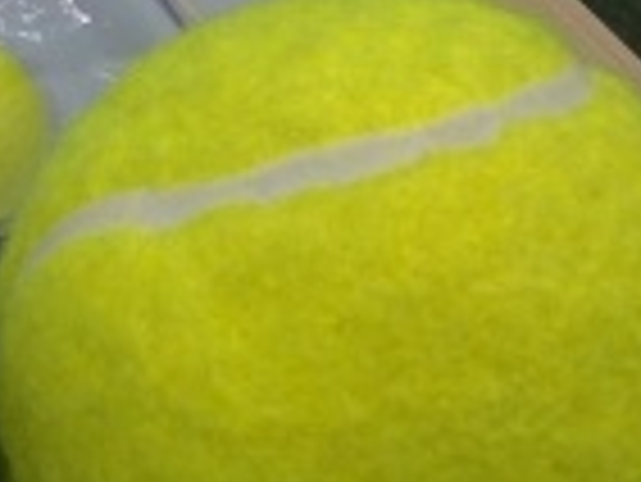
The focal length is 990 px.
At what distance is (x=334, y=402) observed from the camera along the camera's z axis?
65 millimetres

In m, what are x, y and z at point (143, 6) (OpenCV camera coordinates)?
(-0.075, -0.099, 0.413)

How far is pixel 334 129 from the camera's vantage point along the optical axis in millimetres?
70

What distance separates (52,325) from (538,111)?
1.54 inches

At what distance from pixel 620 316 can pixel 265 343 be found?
0.080 ft

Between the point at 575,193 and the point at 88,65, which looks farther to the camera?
the point at 88,65

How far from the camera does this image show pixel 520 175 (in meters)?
0.070

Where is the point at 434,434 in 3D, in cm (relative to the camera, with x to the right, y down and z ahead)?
(0.7, 1.3, 6.5)

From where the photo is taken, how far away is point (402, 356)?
0.065 metres

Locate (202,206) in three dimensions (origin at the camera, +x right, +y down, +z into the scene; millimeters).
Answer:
(-8, -2, 70)

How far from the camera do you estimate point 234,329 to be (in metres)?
0.067

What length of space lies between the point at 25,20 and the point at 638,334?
14.59 inches

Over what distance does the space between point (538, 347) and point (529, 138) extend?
1.5 cm

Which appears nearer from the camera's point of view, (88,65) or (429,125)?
(429,125)

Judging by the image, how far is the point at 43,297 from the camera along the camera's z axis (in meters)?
0.074

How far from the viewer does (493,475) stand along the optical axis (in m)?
0.066

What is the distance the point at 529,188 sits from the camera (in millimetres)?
69

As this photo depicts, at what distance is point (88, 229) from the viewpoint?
73 mm

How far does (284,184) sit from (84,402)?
21 millimetres
